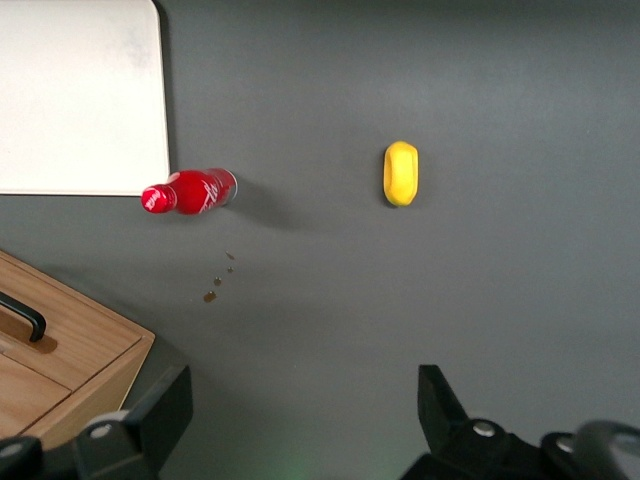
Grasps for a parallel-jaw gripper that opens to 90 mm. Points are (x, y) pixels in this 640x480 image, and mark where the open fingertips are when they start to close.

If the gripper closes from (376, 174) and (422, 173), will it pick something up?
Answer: Yes

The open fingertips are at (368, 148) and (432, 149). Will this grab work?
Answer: Yes

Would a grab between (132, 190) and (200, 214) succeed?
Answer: Yes

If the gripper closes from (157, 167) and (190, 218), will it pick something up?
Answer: Yes

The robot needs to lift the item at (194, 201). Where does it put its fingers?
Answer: [[170, 171], [182, 218]]

